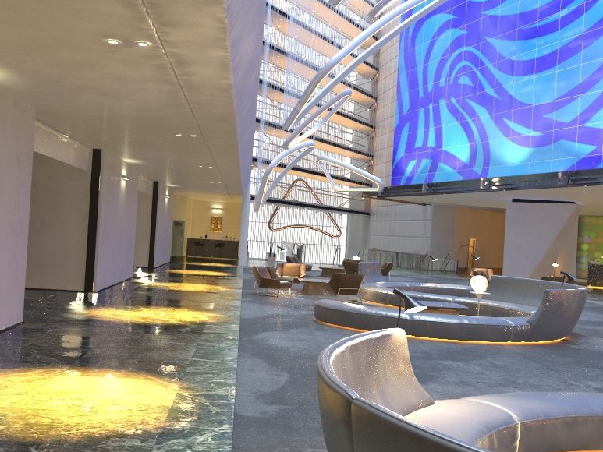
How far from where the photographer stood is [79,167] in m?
15.5

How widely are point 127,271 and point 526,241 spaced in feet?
70.8

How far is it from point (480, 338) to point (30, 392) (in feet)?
25.5

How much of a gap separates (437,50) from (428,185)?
8402 millimetres

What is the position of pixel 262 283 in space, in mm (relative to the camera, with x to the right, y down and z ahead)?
(-1034, 1516, 18236)

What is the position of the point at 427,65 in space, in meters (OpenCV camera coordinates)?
(7.19, -9.24, 40.07)

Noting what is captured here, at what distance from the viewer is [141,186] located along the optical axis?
24.7 meters

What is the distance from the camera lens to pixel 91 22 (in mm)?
6052

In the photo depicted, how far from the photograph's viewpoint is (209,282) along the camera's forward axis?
71.0ft

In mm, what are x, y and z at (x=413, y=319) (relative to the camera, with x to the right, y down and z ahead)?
(1918, 1621, 11998)

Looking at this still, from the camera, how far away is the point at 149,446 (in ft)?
17.2

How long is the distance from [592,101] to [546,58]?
369cm

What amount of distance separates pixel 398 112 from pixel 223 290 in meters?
26.5

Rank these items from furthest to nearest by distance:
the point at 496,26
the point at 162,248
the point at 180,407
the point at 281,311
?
1. the point at 496,26
2. the point at 162,248
3. the point at 281,311
4. the point at 180,407

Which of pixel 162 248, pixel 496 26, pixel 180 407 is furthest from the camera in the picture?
pixel 496 26

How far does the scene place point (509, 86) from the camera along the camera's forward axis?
109 feet

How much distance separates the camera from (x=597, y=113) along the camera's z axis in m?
27.9

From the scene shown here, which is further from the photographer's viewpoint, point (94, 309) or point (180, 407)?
point (94, 309)

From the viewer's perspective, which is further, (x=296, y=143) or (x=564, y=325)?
(x=296, y=143)

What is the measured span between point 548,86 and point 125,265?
20406mm

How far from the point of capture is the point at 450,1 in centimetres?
3821

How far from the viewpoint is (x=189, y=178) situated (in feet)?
80.7

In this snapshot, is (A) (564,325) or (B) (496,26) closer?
(A) (564,325)
